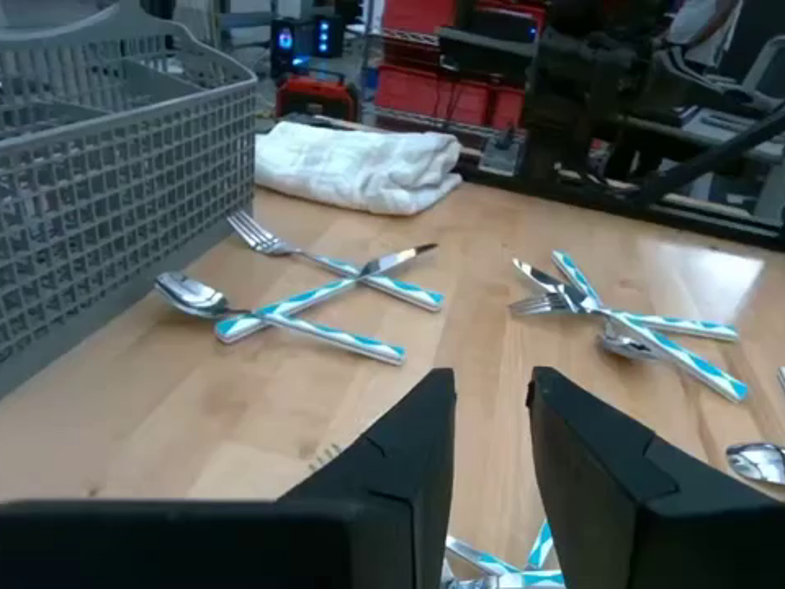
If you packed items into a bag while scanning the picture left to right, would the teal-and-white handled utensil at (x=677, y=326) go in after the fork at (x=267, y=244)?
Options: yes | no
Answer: yes
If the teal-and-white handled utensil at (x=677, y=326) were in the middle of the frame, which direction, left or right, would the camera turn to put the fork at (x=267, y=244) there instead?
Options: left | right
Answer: left
